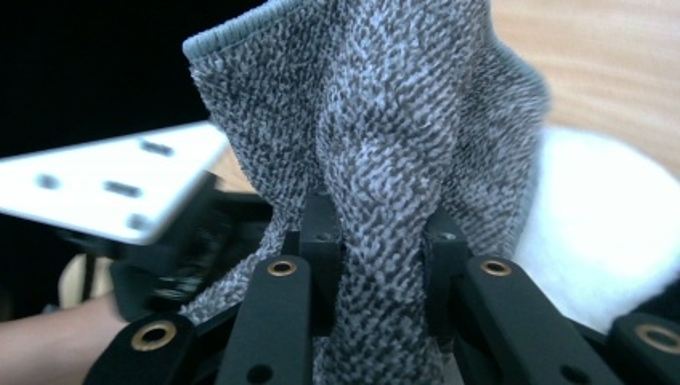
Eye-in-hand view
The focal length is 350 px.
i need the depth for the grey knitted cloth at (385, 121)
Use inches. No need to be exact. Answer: Somewhere near 3 inches.
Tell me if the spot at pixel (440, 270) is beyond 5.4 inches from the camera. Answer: no
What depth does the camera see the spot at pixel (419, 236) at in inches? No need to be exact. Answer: I'd say 3 inches.
